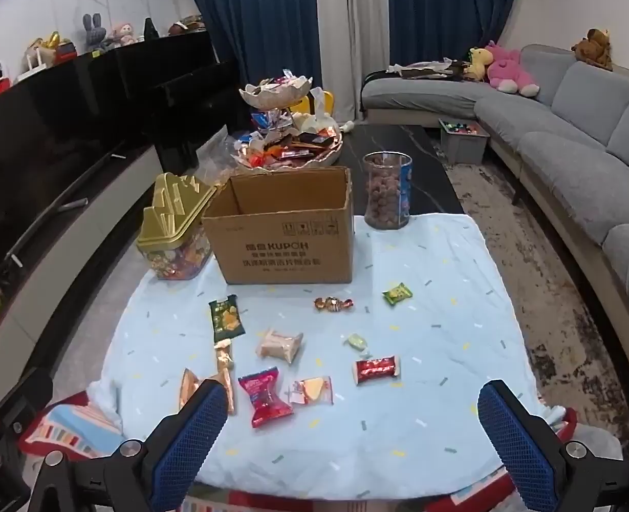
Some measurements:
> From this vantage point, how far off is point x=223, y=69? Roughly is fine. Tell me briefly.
The depth of point x=223, y=69 is 2.22 meters.
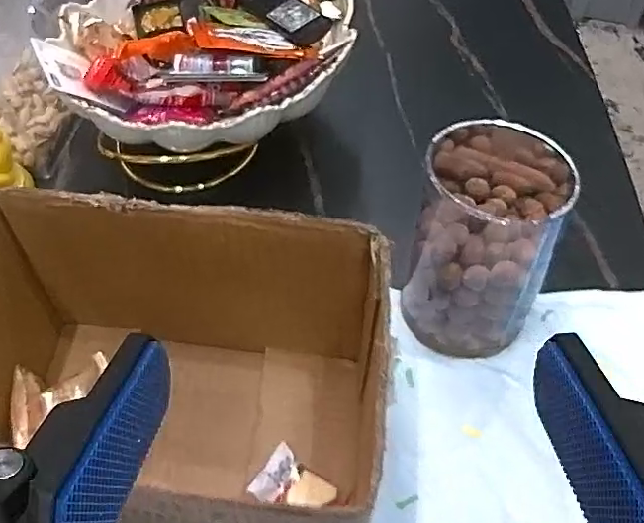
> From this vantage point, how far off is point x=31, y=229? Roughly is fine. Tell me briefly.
The depth of point x=31, y=229 is 0.34 meters.
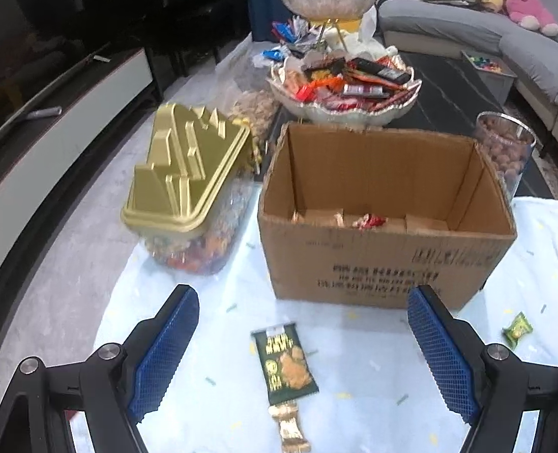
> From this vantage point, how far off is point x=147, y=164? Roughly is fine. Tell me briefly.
The depth of point x=147, y=164 is 0.31 meters.
